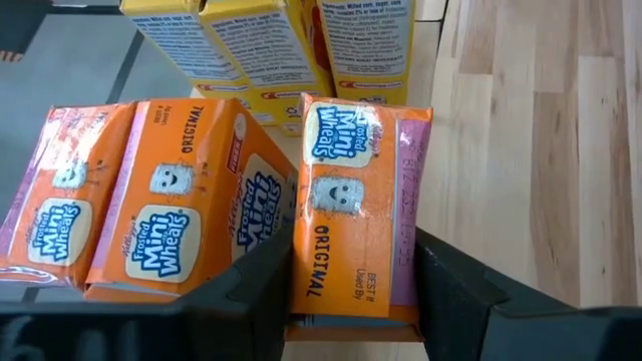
Out of the yellow box at (368, 25) and the orange-red cereal box at (364, 138), the one further from the camera is the yellow box.
The actual length of the orange-red cereal box at (364, 138) is close to 6.1 centimetres.
Seen from the camera, the orange cereal box at (202, 205) lies at a depth of 10.9 centimetres.
